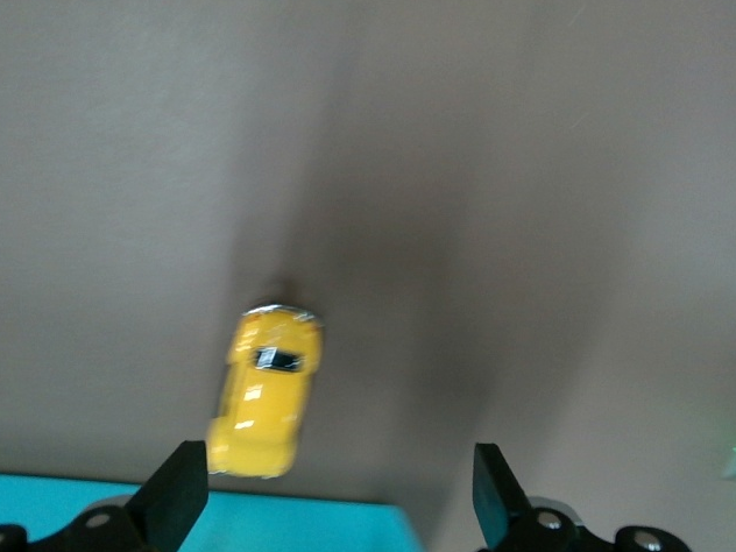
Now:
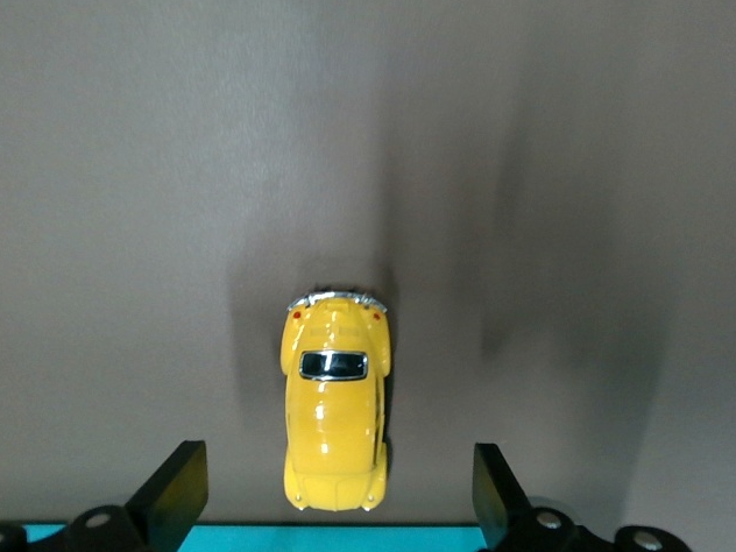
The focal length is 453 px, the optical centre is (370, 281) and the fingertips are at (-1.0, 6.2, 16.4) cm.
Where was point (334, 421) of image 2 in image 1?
[271, 405]
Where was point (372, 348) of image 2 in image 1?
[308, 352]
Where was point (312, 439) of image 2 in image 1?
[250, 416]
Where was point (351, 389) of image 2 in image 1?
[288, 381]
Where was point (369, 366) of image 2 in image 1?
[305, 365]
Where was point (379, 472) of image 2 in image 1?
[292, 447]
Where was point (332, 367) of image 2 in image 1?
[277, 362]
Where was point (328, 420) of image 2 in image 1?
[267, 404]
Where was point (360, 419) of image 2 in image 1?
[291, 406]
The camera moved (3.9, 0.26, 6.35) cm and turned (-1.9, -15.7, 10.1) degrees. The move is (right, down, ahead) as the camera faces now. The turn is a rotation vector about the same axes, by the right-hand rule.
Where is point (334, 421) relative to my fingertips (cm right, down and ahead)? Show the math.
Same point in image 1: (271, 405)
Lens distortion: small
Without the rotation = (271, 405) rotated by (1.9, 15.7, -10.1) degrees = (418, 391)
Disparity in x = 418 - 334 = 84 px
Pixels from centre = 418 - 370 = 48 px
Depth = (focal length × move right - pixels from centre × move ahead) / disparity = (453 × 3.9 - 48 × 6.35) / 84 = (1766.7 - 304.8) / 84 = 1461.9 / 84 = 17.4 cm
Right of the camera = (x - centre x) × depth / focal length = (334 - 370) × 17.4 / 453 = -1.4 cm
Down from the camera = (y - centre y) × depth / focal length = (421 - 281) × 17.4 / 453 = 5.4 cm
Offset = (right, down, depth) - fingertips = (-1.4, 5.4, 17.4) - (-1.0, 6.2, 16.4) = (-0.4, -0.8, 1.0) cm
Between the fingers? maybe
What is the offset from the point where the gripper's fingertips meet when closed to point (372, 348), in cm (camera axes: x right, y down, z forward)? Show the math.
Same point in image 1: (308, 352)
Lens distortion: small
Without the rotation = (308, 352) rotated by (1.9, 15.7, -10.1) degrees = (444, 336)
Disparity in x = 444 - 372 = 72 px
Pixels from centre = 444 - 370 = 74 px
Depth = (focal length × move right - pixels from centre × move ahead) / disparity = (453 × 3.9 - 74 × 6.35) / 72 = (1766.7 - 469.9) / 72 = 1296.8 / 72 = 18.0 cm
Right of the camera = (x - centre x) × depth / focal length = (372 - 370) × 18.0 / 453 = 0.1 cm
Down from the camera = (y - centre y) × depth / focal length = (348 - 281) × 18.0 / 453 = 2.7 cm
Offset = (right, down, depth) - fingertips = (0.1, 2.7, 18.0) - (-1.0, 6.2, 16.4) = (1.1, -3.5, 1.6) cm
Between the fingers? no
